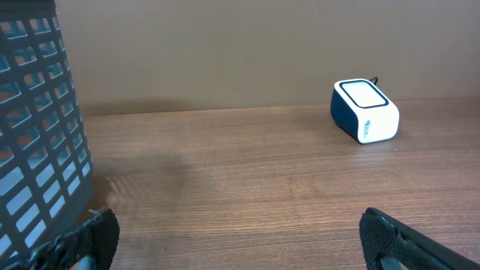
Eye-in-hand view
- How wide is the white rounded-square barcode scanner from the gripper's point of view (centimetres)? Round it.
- approximately 10 cm
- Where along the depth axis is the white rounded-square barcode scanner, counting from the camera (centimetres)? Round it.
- approximately 44 cm
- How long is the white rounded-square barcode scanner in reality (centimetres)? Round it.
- approximately 15 cm
